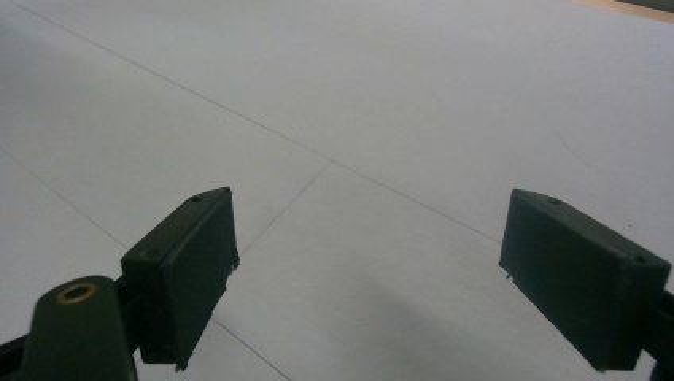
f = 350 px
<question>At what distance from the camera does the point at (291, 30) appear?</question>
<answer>271 mm</answer>
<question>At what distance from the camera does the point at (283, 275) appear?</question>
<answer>139 mm</answer>
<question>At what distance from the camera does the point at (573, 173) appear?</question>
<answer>181 mm</answer>
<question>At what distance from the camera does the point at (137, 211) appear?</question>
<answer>157 mm</answer>
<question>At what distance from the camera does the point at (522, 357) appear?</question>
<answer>122 mm</answer>
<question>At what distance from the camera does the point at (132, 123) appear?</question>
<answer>195 mm</answer>
